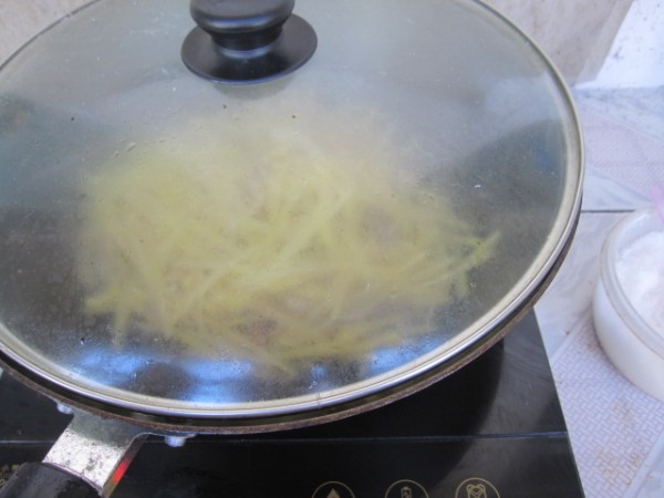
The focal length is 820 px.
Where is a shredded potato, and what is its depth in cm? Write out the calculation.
Pixel: (271, 251)
Endpoints: (82, 245), (487, 258)
Apparent span = sqrt((487 - 82)**2 + (258 - 245)**2) = 405 px
True span ~ 21.0 cm
Depth = focal length * true span / apparent span = 820 * 21.0 / 405 = 42.5 cm
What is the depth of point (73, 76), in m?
0.496
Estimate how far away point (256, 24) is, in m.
0.438
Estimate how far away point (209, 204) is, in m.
0.435
